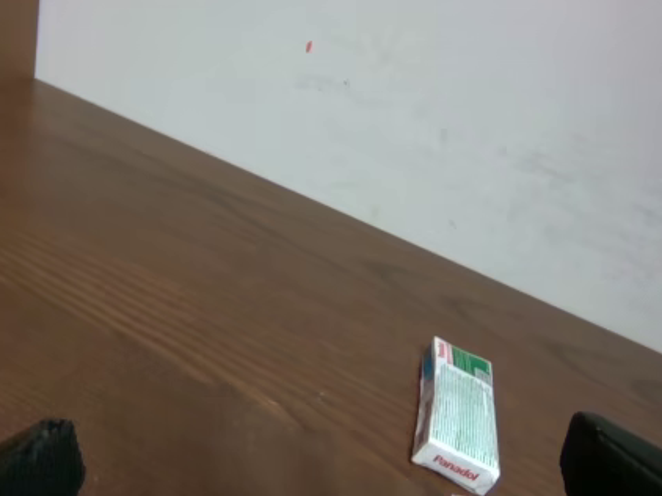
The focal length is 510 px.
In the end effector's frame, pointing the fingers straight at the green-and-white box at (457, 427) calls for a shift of 10 cm right and 17 cm down.
